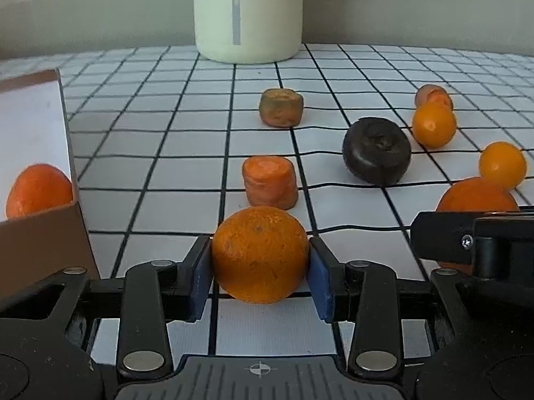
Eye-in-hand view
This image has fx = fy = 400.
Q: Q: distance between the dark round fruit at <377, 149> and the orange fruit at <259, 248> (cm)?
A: ~12.1 cm
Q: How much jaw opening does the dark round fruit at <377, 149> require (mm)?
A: ~42 mm
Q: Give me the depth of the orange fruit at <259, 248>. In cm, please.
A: ~12.8 cm
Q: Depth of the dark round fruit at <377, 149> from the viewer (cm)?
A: ~22.3 cm
